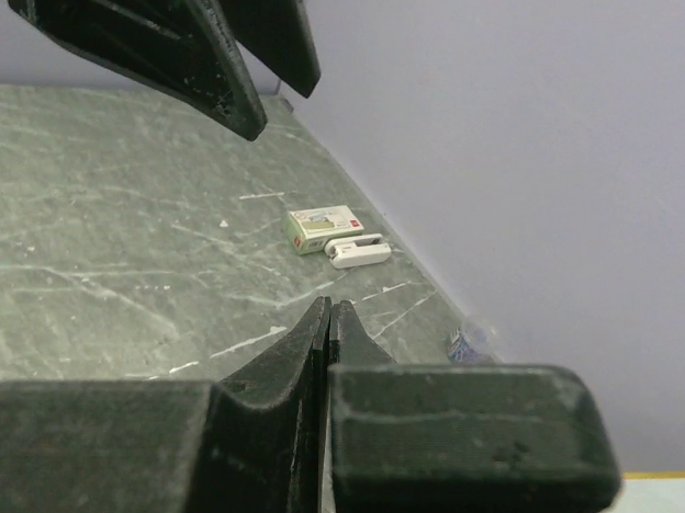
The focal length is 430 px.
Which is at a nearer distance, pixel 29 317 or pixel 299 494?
pixel 299 494

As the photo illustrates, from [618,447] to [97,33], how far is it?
2.279ft

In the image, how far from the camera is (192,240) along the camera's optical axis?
0.563 metres

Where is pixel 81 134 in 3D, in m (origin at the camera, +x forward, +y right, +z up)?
(0.611, -0.369, 0.173)

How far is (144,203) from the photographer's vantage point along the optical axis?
1.880ft

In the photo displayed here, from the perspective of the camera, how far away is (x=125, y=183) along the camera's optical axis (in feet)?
1.914

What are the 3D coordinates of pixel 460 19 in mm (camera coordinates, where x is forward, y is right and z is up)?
(595, 165, 333)

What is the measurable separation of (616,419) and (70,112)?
871mm

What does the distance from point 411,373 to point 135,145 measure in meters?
0.701

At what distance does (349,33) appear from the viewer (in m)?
0.751

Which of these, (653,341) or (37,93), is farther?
(37,93)

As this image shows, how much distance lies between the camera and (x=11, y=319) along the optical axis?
414 millimetres

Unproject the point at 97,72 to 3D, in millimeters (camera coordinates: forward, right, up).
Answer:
(692, -394, 295)

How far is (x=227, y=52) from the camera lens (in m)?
0.144

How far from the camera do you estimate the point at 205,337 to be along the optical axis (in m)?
0.481

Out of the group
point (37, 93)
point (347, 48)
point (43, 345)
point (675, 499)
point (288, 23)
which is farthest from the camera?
point (347, 48)

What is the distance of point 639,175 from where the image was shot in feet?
1.570

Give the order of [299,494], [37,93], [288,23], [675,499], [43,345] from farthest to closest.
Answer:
[37,93] → [675,499] → [43,345] → [288,23] → [299,494]

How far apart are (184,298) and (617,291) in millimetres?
522

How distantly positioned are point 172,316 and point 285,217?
21.8 centimetres

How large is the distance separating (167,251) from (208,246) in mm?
52

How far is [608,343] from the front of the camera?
1.779ft
